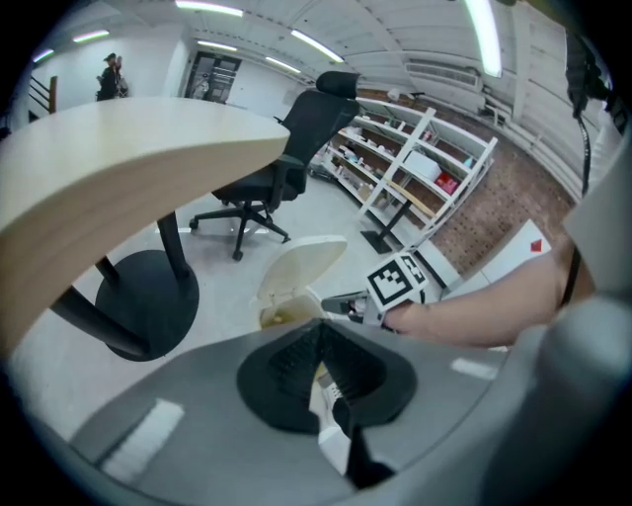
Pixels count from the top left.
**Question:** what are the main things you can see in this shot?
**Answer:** there's a round-edged table, a black office chair, white shelves with stuff on them, an open-lidded bin, an arm by a black and white marker, a brick wall, someone in dark clothes in the back, and the black gripper fingers.

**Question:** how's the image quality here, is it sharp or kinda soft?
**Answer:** it's a bit soft and smeary, with strong fisheye distortion and dark corners.

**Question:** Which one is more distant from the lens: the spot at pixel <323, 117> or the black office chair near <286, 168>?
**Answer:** the spot at pixel <323, 117>

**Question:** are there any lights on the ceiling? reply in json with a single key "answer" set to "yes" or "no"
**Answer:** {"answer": "yes"}

